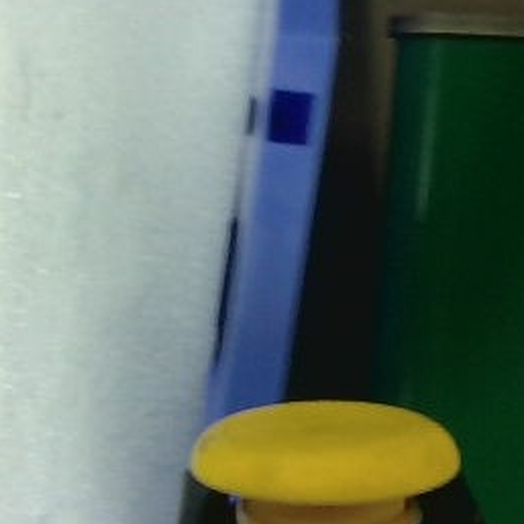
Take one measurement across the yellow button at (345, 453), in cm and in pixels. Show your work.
True size: about 4.0 cm
Edge pixels: (194, 453), (457, 453)
Size in the image = 457 - 194 = 263 px
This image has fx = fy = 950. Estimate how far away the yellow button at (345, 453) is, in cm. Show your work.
Depth = focal length * true size / size in the image = 950 * 4.0 / 263 = 14.4 cm
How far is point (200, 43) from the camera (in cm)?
28.4
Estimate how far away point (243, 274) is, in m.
0.182
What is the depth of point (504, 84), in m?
0.246
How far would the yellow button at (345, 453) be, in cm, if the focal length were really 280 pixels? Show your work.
Depth = focal length * true size / size in the image = 280 * 4.0 / 263 = 4.3 cm
